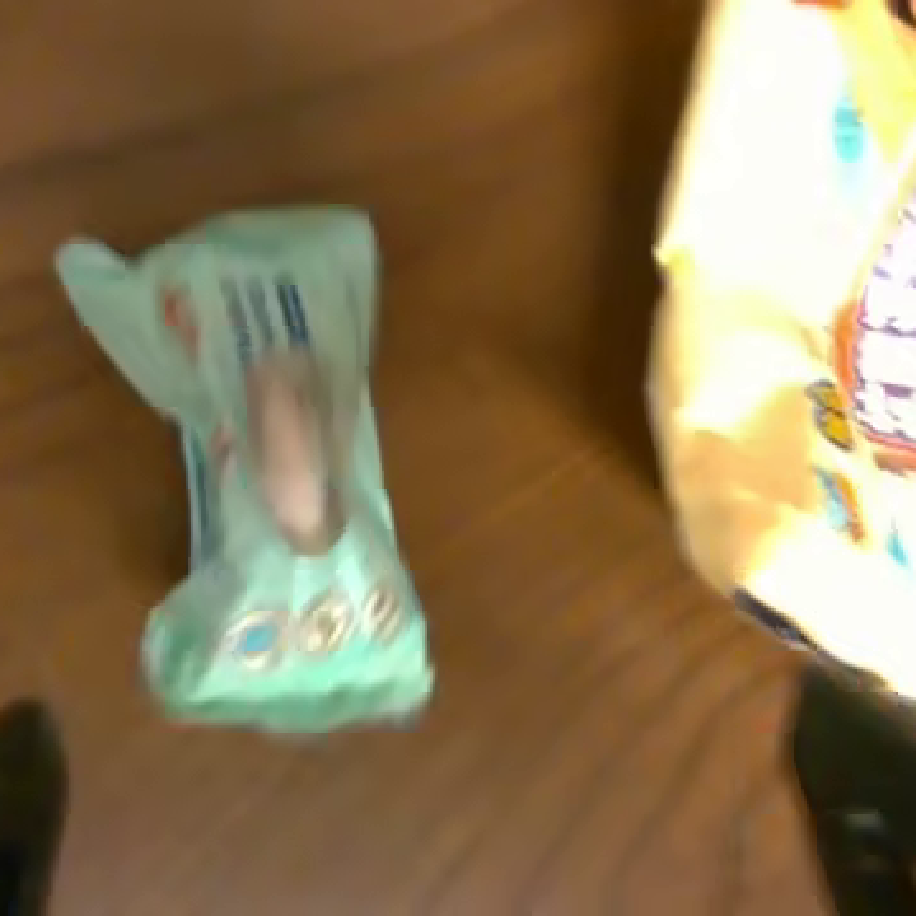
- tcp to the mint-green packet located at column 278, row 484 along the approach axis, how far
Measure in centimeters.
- 7.2 centimeters
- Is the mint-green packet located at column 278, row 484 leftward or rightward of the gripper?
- left
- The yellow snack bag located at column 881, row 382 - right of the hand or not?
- yes
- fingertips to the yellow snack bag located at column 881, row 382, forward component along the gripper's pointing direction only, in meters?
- 0.124 meters
